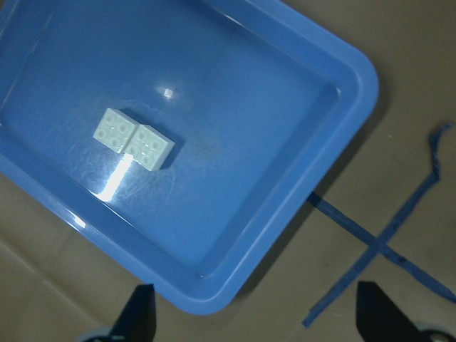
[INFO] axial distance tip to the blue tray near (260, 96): 15.4 cm
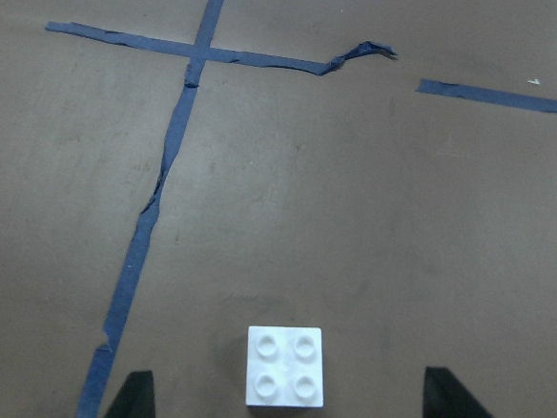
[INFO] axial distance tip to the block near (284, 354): 2.7 cm
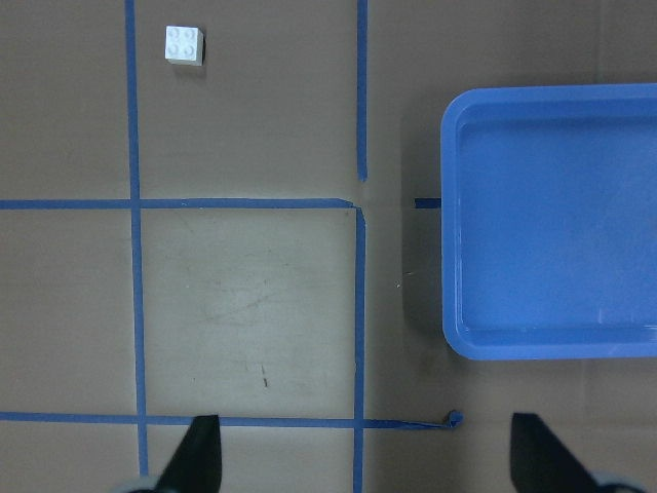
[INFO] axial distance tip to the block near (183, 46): 33.9 cm
